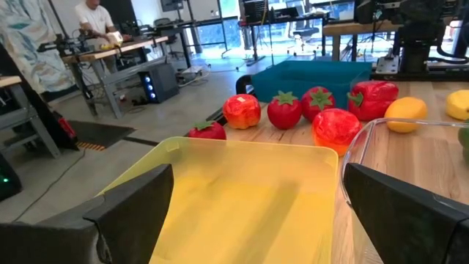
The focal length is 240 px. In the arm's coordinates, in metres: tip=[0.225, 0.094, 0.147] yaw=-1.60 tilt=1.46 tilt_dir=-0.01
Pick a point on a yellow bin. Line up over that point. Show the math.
Yellow bin: at (242, 191)
Where the gripper would land: below the picture
Offset right in the picture ≈ -0.026 m
Offset up in the picture ≈ 0.178 m
Picture right, in the arm's axes = (cos(yaw), sin(yaw)) = (cos(-1.60), sin(-1.60)) = (-0.029, -1.000)
Picture up, in the arm's axes = (-sin(yaw), cos(yaw)) = (1.000, -0.029)
Move = offset right × picture right + offset up × picture up = -0.026 × (-0.029, -1.000) + 0.178 × (1.000, -0.029) = (0.179, 0.021) m
Target = tip + move = (0.225, 0.094) + (0.179, 0.021) = (0.404, 0.115) m
Distance to move = √(0.179² + 0.021²) = 0.180 m
Lined up to begin with (within 0.02 m)? 0.180 ≥ 0.02, so no
